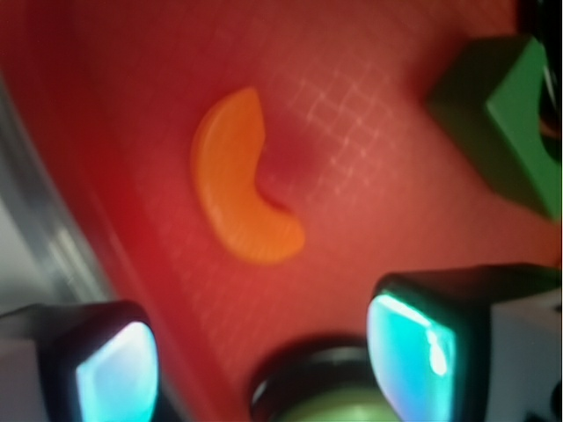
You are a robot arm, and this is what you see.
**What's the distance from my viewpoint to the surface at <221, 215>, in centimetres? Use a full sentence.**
In this image, the depth of the surface at <221, 215> is roughly 10.0 centimetres.

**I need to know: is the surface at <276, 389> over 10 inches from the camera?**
Nope.

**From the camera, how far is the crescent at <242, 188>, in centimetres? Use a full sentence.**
From where the picture was taken, the crescent at <242, 188> is about 10.1 centimetres away.

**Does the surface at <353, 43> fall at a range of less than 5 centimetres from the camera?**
Nope.

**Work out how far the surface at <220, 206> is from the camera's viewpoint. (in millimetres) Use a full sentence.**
In this image, the depth of the surface at <220, 206> is roughly 100 millimetres.

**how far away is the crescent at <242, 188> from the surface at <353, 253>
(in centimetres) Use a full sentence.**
The distance of the surface at <353, 253> from the crescent at <242, 188> is about 5.7 centimetres.

